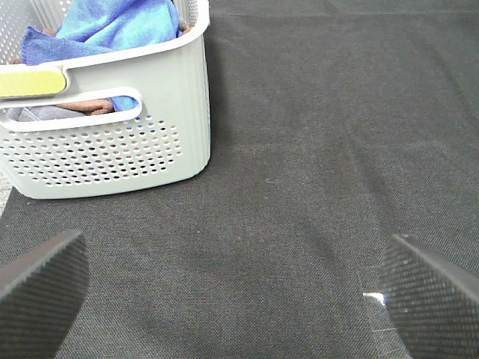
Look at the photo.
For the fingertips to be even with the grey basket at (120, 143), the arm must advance 0.251 m.
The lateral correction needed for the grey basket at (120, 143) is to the left.
